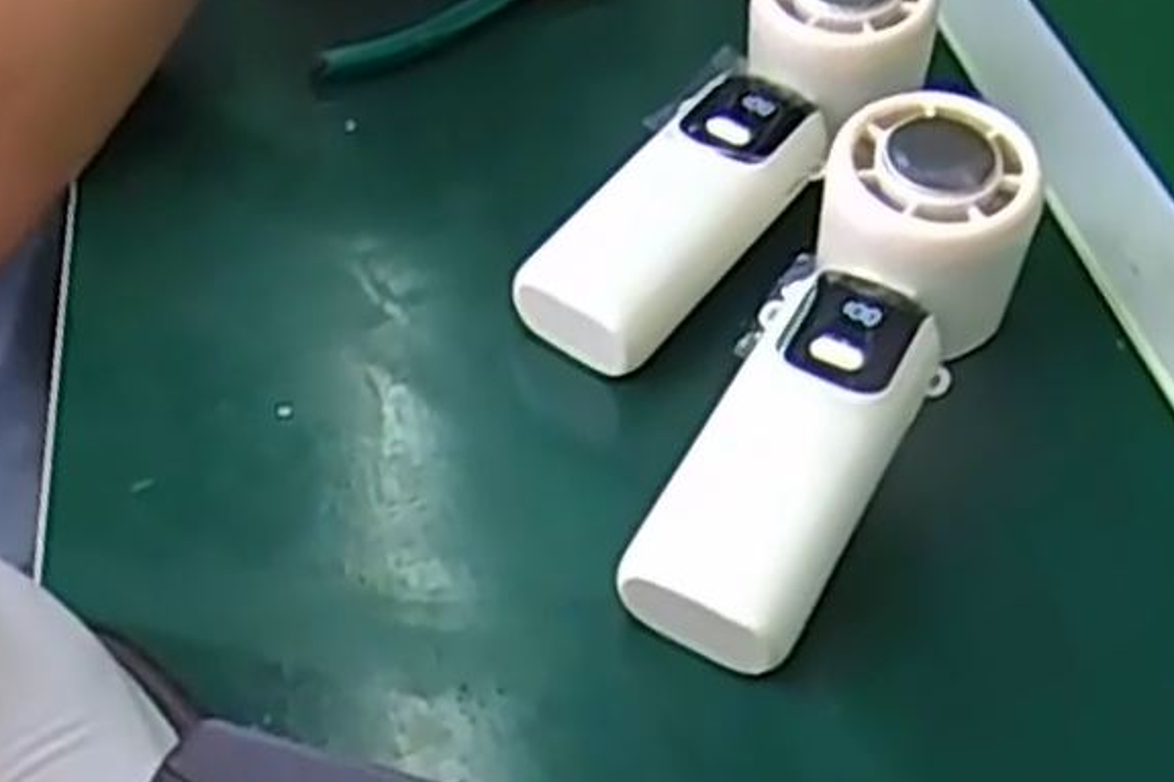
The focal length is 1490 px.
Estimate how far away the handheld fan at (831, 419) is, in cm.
38.0
